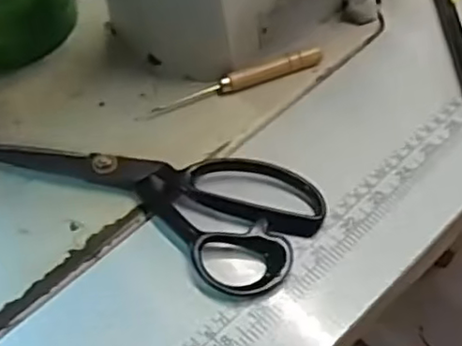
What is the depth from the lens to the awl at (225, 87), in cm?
40.4
